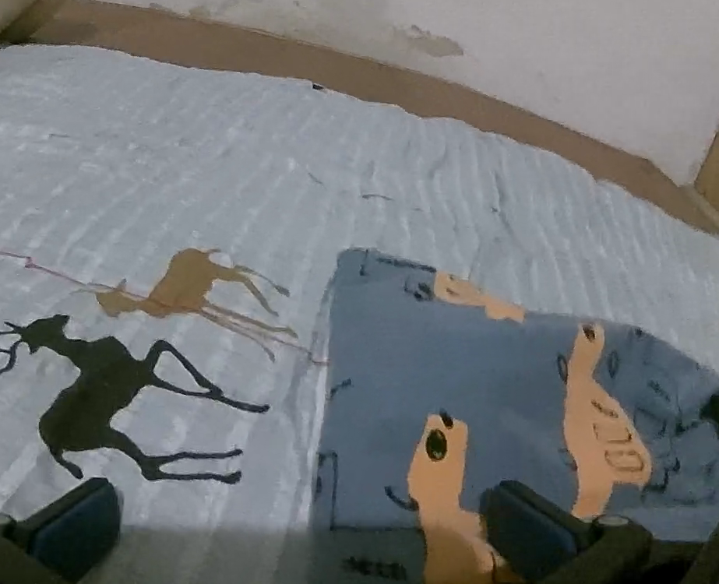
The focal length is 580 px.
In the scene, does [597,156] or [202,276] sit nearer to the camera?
[202,276]

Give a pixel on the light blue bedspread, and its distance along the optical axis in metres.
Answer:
(142, 182), 0.336 metres

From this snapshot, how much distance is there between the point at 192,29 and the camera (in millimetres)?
1134

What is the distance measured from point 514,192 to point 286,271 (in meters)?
0.293

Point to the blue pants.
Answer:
(463, 385)

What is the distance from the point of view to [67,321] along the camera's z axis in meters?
0.201

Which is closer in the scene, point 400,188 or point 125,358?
point 125,358

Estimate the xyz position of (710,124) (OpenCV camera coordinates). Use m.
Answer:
(0.976, -0.481, 1.340)

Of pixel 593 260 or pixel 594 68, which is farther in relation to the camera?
pixel 594 68

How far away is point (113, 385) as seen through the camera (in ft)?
0.591

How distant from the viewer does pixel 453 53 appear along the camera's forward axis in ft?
4.448

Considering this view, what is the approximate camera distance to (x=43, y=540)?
92 mm

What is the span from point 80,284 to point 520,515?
0.196m

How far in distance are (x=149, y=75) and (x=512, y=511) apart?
1.855ft

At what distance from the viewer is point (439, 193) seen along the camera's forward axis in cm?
46.4

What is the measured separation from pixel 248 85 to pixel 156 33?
2.005 ft

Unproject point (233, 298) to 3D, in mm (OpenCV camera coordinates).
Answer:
(-55, 3, 250)

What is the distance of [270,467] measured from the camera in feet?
0.555

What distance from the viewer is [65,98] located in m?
0.447
